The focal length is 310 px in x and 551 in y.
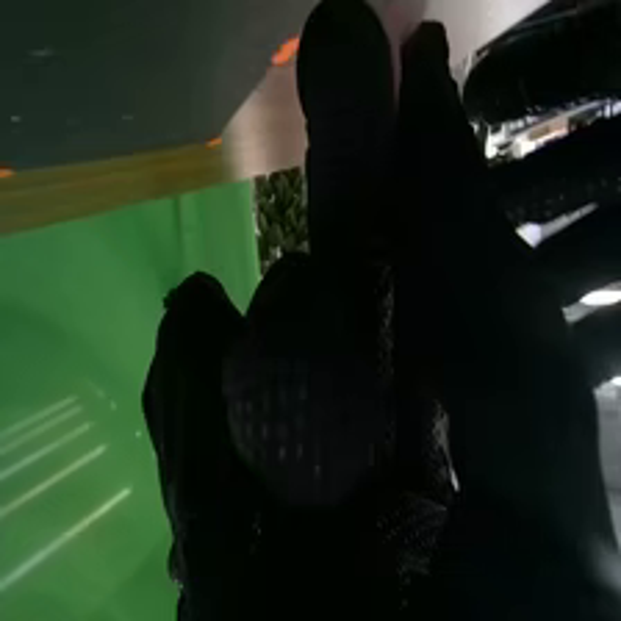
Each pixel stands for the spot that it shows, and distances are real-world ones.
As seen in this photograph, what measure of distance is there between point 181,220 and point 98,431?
0.514 metres

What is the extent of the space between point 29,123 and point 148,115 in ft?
0.204

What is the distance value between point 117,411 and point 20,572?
33.3 cm

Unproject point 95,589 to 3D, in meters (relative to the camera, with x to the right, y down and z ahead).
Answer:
(-0.717, 0.520, 1.021)

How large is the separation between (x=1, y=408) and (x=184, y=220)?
626 millimetres

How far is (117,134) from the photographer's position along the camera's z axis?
0.211 m

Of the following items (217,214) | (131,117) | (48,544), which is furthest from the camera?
(217,214)

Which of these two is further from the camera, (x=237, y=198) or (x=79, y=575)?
(x=237, y=198)

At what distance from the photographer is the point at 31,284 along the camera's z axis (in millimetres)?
935

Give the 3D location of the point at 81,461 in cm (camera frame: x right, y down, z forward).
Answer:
(-75.0, 27.9, 100.4)

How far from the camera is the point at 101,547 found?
103.5cm

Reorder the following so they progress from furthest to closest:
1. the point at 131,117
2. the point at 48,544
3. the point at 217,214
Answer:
the point at 217,214 > the point at 48,544 > the point at 131,117

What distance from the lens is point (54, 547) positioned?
37.31 inches

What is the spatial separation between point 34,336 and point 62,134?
1024 millimetres

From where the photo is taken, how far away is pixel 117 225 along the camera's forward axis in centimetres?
109.5

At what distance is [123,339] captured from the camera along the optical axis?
1098 millimetres

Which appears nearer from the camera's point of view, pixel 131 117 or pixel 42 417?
pixel 131 117

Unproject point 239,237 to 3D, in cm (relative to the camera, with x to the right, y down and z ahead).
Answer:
(-33.1, -18.0, 140.8)

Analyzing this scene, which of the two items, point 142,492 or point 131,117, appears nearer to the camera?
point 131,117

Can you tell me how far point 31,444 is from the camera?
920 millimetres

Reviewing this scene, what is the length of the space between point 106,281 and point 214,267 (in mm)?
394

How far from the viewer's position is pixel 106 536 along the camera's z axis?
1048 millimetres

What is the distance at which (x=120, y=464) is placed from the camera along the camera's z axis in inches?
42.68
